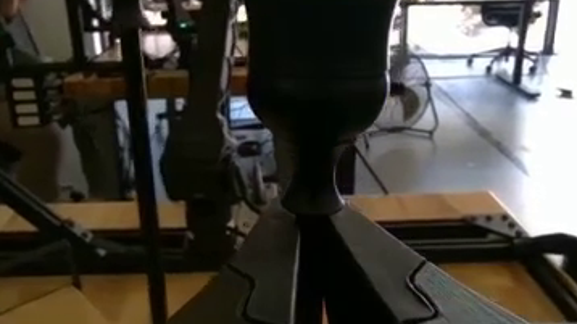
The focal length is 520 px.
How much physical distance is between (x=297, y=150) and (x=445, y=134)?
351.7 centimetres

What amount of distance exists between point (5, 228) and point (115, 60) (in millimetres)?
1043

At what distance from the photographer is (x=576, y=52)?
4.780 m

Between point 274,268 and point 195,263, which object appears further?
point 195,263

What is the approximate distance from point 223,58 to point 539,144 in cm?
311.7

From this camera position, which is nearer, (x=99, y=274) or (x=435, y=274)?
(x=435, y=274)

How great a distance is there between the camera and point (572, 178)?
9.209 ft

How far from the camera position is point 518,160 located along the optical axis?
304.5 centimetres

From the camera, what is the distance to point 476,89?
4395mm

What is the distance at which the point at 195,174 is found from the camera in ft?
1.890

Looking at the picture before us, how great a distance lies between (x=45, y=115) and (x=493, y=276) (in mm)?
1506

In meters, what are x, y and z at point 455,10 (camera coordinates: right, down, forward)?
(1.478, -1.348, 4.651)

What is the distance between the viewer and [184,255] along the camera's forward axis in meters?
0.620

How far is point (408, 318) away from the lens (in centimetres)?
6.4

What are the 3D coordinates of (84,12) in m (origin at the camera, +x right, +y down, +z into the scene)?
(-0.694, -0.510, 1.735)

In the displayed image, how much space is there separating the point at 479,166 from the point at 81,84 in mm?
2205

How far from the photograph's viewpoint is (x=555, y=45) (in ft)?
15.595

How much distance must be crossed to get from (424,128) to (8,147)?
257.1 centimetres

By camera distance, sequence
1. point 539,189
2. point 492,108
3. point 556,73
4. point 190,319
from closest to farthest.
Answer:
point 190,319 < point 539,189 < point 492,108 < point 556,73

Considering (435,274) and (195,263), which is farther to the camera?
(195,263)

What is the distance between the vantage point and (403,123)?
136.72 inches

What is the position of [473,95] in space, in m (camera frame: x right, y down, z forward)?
(1.460, -0.528, 4.201)

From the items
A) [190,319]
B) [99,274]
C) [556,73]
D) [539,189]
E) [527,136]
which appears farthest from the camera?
[556,73]
